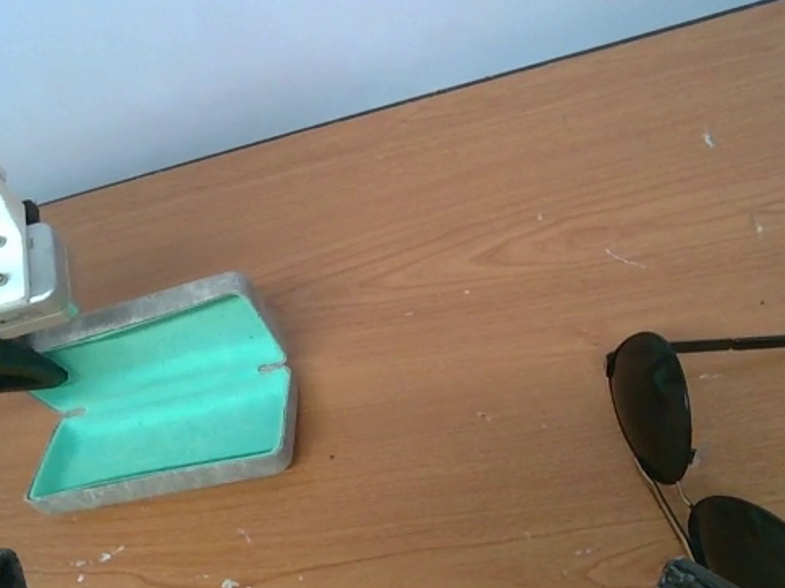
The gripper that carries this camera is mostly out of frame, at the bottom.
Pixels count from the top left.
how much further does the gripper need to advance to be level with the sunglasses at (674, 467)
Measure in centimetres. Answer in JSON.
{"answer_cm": 14}
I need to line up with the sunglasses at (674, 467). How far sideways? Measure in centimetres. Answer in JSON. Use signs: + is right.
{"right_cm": 13}
